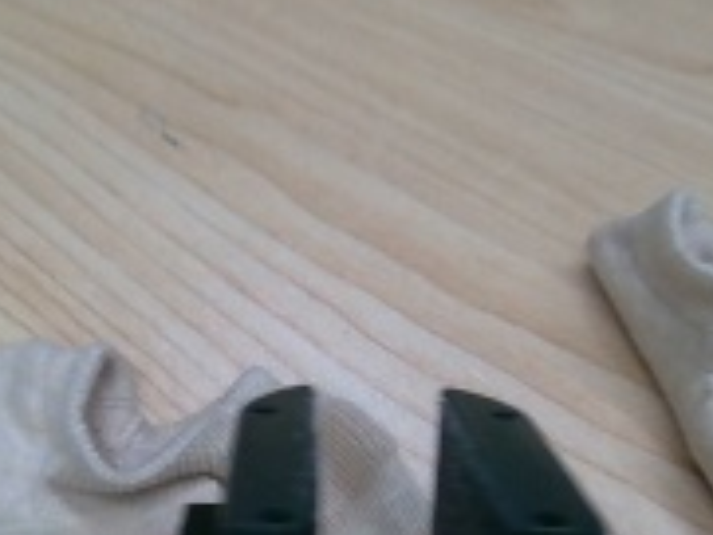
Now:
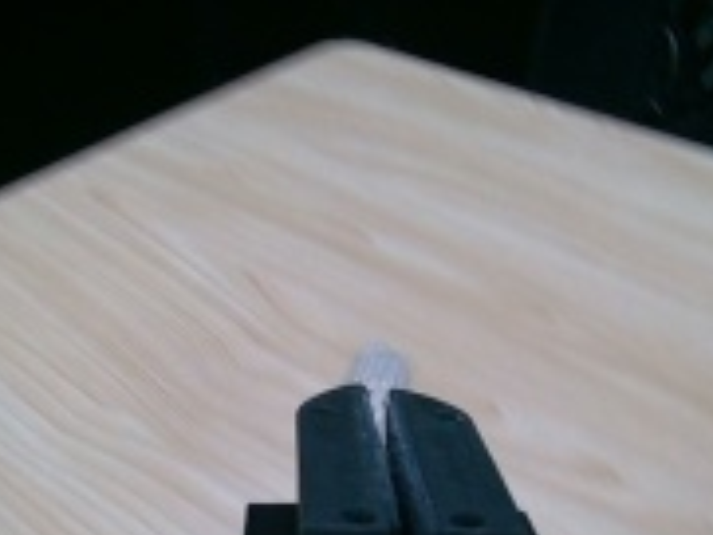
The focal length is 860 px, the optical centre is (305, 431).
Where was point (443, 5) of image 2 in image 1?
out of view
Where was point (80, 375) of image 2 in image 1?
out of view
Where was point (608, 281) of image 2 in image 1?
out of view
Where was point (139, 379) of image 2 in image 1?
out of view
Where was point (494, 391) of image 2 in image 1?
out of view
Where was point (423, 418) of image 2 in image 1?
on the gripper
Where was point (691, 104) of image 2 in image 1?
out of view
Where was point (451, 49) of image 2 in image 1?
out of view
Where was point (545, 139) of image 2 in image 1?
out of view
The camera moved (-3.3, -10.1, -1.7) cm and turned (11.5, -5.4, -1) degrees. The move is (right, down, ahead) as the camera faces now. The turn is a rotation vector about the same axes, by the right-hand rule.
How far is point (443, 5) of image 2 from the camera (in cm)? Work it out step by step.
Same point in image 1: out of view, so can't triangulate
Depth by eye ≈ 133.2 cm
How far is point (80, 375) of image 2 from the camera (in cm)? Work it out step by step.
Same point in image 1: out of view, so can't triangulate
Depth by eye ≈ 33.9 cm
